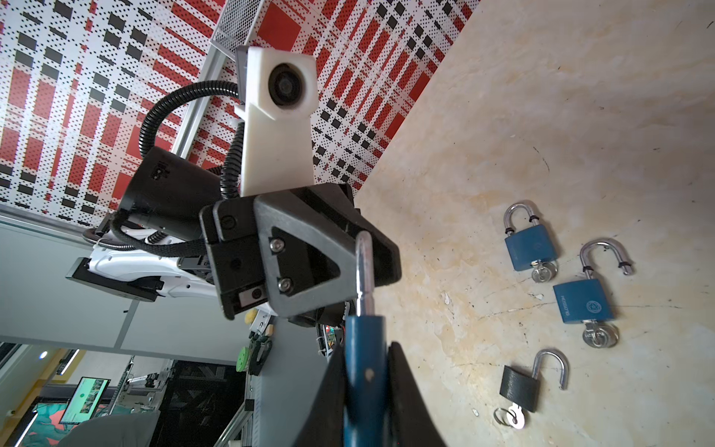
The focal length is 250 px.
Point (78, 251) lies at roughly 610 millimetres from the camera.
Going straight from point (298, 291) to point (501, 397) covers 267 millimetres.
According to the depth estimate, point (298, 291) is 142 millimetres from the camera.
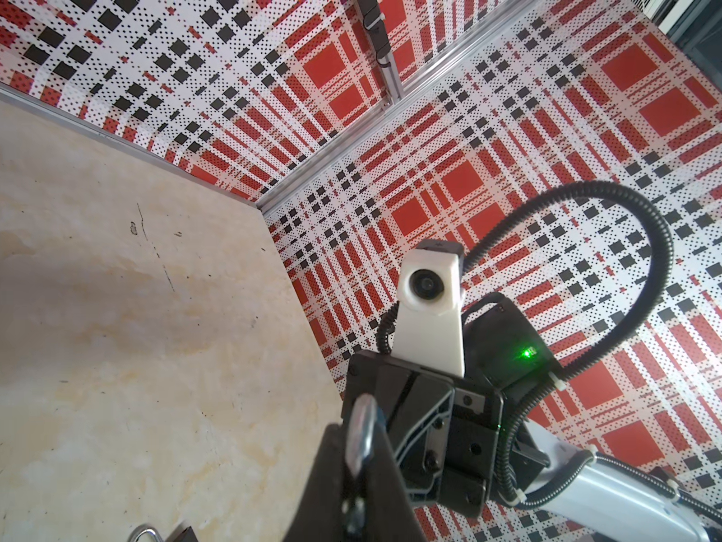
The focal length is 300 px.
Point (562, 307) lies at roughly 641 millimetres from the camera.
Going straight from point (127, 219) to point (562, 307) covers 791 millimetres.
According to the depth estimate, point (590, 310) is 625 millimetres from the camera.
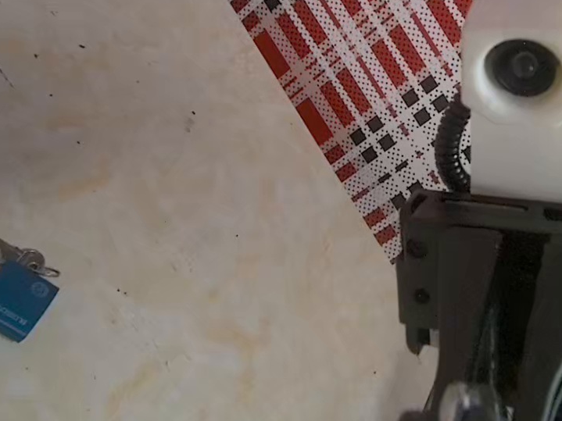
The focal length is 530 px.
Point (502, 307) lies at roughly 158 millimetres from the camera.
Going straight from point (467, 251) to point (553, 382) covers 44 millimetres.
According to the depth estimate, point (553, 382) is 127 millimetres from the camera.
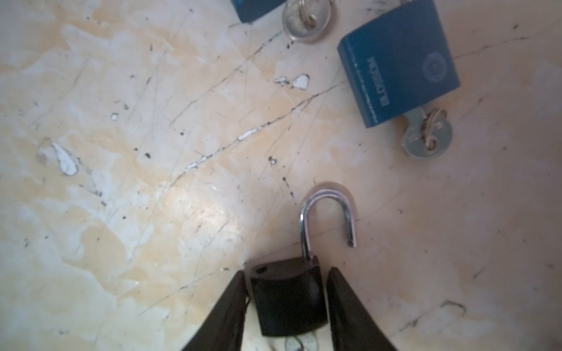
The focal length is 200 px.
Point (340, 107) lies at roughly 89 millimetres from the camera.
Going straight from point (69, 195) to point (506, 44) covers 211 millimetres.
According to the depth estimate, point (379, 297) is 98 millimetres from the camera.
